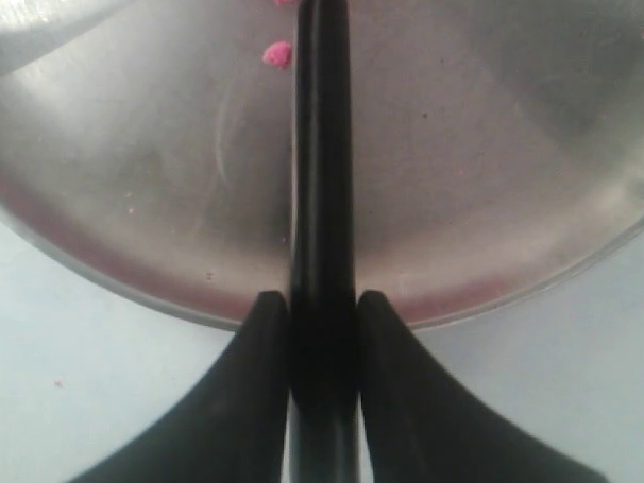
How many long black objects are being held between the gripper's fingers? One long black object is being held between the fingers.
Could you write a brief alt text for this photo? A gripper holds a slim black object upright in the frame, above a round metal dish with pink bits on a pale surface.
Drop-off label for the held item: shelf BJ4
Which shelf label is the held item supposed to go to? The held item should go to shelf BJ4.
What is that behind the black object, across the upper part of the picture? It is a round, shiny metal dish or plate with some pink bits on it.
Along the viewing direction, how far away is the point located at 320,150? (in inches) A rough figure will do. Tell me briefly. 5 inches.
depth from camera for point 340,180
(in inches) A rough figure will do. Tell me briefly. Roughly 5 inches.
